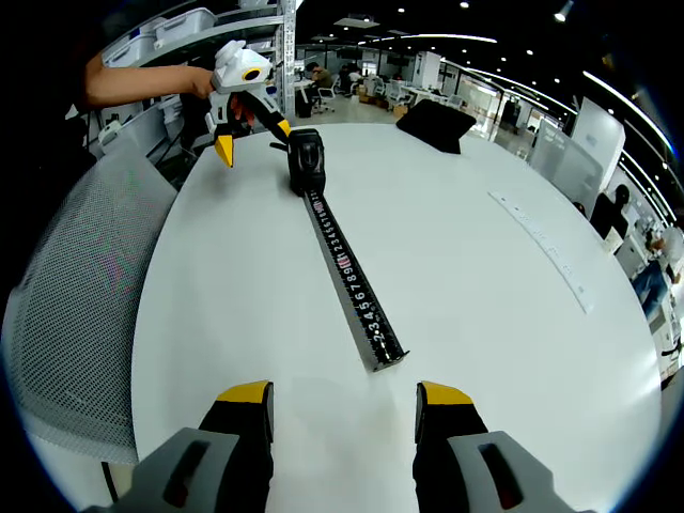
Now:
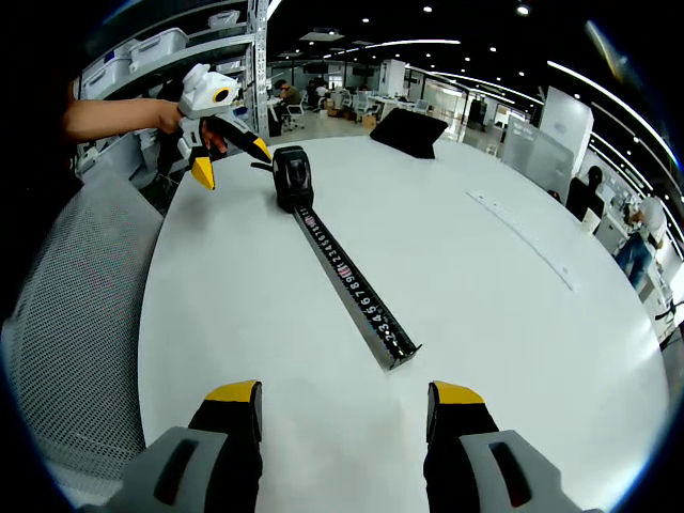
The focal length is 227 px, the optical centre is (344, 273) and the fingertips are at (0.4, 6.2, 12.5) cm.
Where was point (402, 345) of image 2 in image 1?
[390, 348]
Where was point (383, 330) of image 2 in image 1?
[372, 329]
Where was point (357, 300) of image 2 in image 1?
[351, 294]
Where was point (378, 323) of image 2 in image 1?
[369, 321]
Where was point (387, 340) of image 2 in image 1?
[375, 340]
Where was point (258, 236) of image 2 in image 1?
[267, 218]
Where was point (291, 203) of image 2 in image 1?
[301, 187]
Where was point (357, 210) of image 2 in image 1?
[369, 198]
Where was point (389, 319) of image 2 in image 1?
[381, 318]
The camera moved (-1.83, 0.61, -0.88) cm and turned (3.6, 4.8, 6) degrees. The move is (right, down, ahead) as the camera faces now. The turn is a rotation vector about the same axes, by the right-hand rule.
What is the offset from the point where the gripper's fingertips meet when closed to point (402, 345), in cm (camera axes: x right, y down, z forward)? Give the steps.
Match in image 1: (390, 348)
Lens distortion: small
Corrected for the turn = (390, 348) rotated by (-3.6, -4.8, -6) degrees = (380, 359)
Shift in x = 380 - 402 = -22 px
Pixels from centre = 380 - 344 = 36 px
Depth = (focal length * move right - pixels from centre * move ahead) / shift = (227 * (-1.83) - 36 * (-0.88)) / (-22) = (-415.41 - (-31.68)) / (-22) = -383.73 / (-22) = 17.4 cm
Right of the camera ~ 4.7 cm
Down from the camera ~ 5.8 cm
From the fingertips = (right, down, depth) - fingertips = (4.7, 5.8, 17.4) - (0.4, 6.2, 12.5) = (4.3, -0.4, 4.9) cm
Would the fingertips close on that exact spot? no
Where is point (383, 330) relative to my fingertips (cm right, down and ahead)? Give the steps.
Match in image 1: (372, 329)
Lens distortion: small
Corrected for the turn = (372, 329) rotated by (-3.6, -4.8, -6) degrees = (360, 342)
Shift in x = 360 - 383 = -23 px
Pixels from centre = 360 - 344 = 16 px
Depth = (focal length * move right - pixels from centre * move ahead) / shift = (227 * (-1.83) - 16 * (-0.88)) / (-23) = (-415.41 - (-14.08)) / (-23) = -401.33 / (-23) = 17.4 cm
Right of the camera ~ 3.1 cm
Down from the camera ~ 4.5 cm
From the fingertips = (right, down, depth) - fingertips = (3.1, 4.5, 17.4) - (0.4, 6.2, 12.5) = (2.7, -1.7, 4.9) cm
Would the fingertips close on that exact spot? no
